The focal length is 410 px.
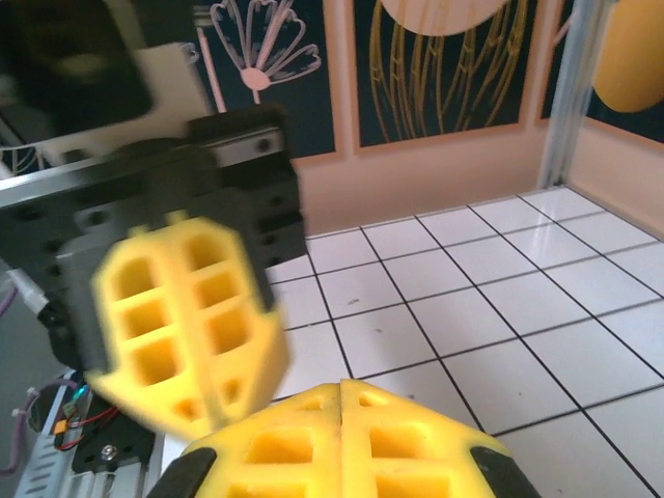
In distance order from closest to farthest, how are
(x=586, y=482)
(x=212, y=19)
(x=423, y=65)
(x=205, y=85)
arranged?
(x=586, y=482) → (x=212, y=19) → (x=205, y=85) → (x=423, y=65)

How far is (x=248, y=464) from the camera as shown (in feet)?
0.200

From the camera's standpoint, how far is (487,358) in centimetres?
45.0

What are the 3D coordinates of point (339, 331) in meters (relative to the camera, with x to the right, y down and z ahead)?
(0.010, 0.096, 0.505)

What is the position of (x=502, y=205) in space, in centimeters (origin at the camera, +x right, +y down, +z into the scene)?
(30.3, -8.4, 72.3)

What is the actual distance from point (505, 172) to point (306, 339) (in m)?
0.550

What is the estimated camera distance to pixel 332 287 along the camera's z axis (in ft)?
1.895

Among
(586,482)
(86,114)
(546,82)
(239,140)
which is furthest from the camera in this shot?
(546,82)

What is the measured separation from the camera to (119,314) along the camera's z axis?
0.347 ft

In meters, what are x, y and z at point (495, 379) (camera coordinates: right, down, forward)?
(0.172, 0.132, 0.428)

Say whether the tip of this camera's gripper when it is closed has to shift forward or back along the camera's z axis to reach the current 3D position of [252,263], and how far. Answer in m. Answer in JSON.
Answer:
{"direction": "forward", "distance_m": 0.023}

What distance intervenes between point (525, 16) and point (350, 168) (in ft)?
1.223

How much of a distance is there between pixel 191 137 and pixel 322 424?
109mm

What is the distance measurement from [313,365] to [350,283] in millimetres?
151

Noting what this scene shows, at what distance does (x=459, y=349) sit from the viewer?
0.465 meters

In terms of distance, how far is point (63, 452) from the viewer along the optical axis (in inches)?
15.66

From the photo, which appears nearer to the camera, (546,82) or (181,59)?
(181,59)

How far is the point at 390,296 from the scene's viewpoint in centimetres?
55.2

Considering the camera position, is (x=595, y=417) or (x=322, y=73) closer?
(x=595, y=417)

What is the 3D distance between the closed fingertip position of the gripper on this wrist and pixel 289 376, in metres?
0.379

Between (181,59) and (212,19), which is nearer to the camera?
(181,59)

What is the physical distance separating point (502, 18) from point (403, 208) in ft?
1.141

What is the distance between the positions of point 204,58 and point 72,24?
56.7 cm

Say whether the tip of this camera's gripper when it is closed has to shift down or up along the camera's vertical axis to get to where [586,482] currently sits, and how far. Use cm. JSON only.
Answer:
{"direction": "down", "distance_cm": 15.6}

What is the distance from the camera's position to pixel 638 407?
38.7cm

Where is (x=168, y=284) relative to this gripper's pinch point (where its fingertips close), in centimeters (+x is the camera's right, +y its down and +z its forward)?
(-4.6, -2.6, 1.7)

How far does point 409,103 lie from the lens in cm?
69.1
